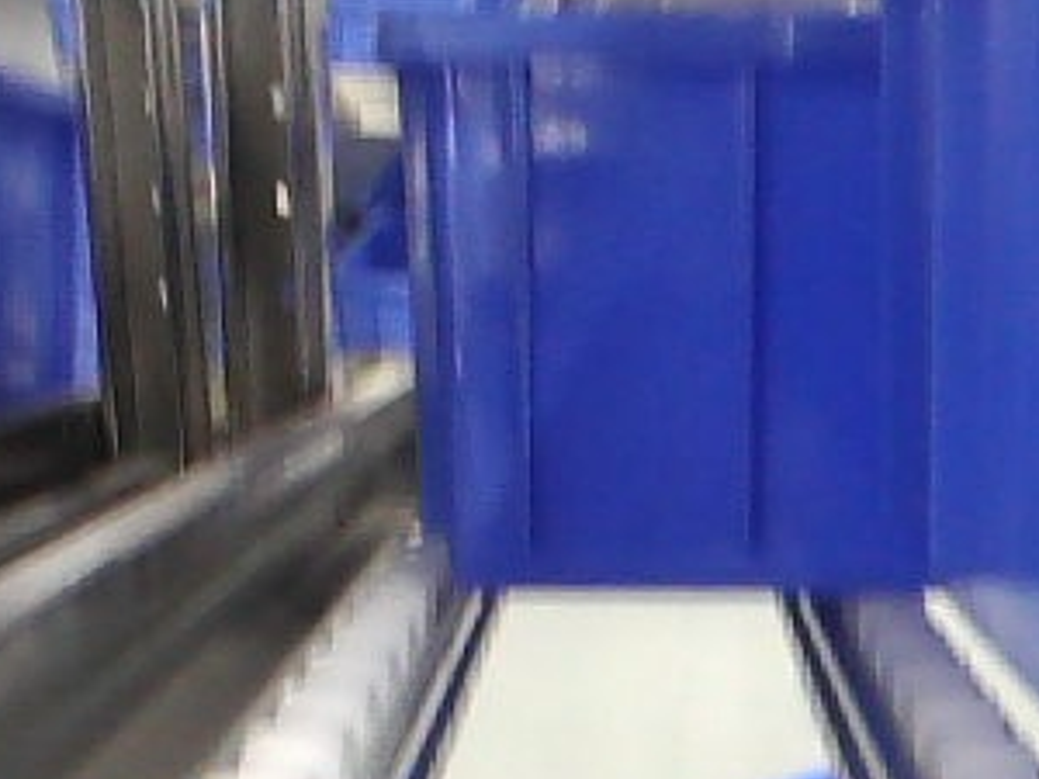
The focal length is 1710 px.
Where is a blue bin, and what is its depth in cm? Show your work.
Location: (666, 306)
Opposite edges: (650, 19), (665, 584)
Apparent span = sqrt((665 - 650)^2 + (584 - 19)^2) = 565 px
Actual span: about 17.2 cm
Distance = focal length * actual span / apparent span = 1710 * 17.2 / 565 = 52.1 cm
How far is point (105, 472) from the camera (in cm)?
83.1
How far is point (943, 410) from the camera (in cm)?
50.0
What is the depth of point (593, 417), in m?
0.53
